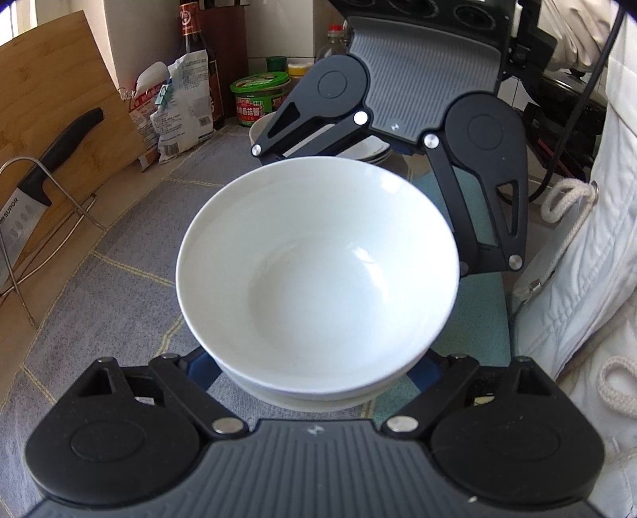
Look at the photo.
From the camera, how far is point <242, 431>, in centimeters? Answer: Around 5.8 centimeters.
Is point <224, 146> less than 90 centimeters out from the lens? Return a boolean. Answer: True
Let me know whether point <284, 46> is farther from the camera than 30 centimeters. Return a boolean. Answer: True
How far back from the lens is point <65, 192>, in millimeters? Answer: Around 220 millimeters.
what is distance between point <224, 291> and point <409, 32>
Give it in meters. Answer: Around 0.151 meters.
